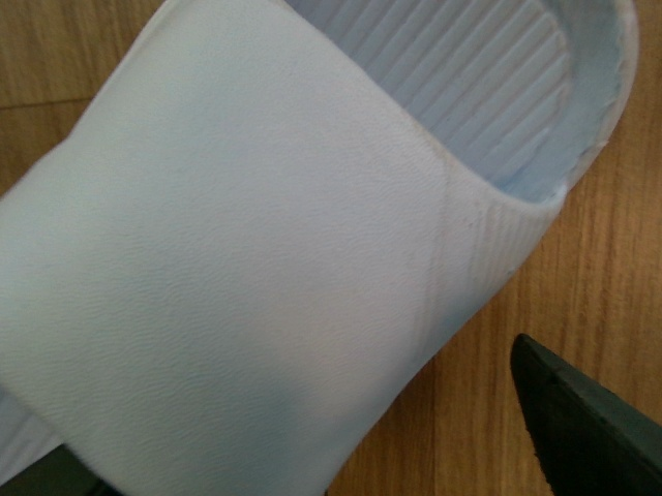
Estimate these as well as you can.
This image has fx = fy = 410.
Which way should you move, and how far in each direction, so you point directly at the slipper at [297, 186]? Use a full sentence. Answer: To center the slipper at [297, 186] on the tool axis, the gripper moves 0.5 inches to the left and 1.8 inches up.
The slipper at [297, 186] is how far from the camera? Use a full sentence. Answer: Measured from the camera, the slipper at [297, 186] is 2.5 inches away.
